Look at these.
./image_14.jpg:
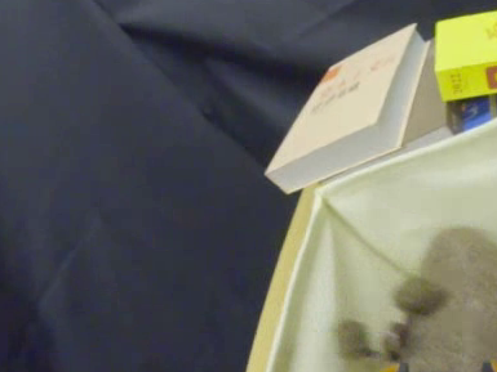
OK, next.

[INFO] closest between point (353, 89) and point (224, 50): Point (353, 89)
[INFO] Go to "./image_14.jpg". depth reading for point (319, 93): 0.58 meters
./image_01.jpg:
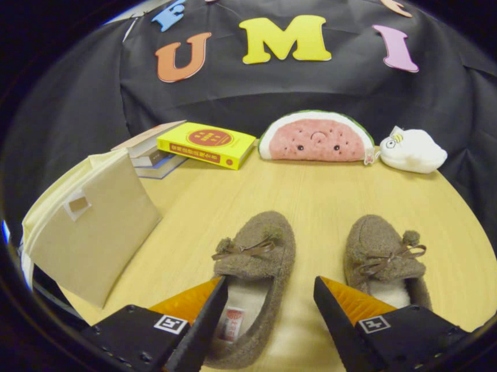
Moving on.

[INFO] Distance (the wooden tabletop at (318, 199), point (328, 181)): 0.08 meters
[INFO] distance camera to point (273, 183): 0.41 meters
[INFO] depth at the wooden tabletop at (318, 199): 0.33 meters
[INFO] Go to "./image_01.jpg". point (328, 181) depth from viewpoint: 0.38 meters
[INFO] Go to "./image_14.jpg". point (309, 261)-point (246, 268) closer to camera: Point (309, 261)
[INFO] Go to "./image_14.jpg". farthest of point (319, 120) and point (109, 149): Point (109, 149)
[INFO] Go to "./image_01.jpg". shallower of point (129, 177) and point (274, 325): Point (274, 325)
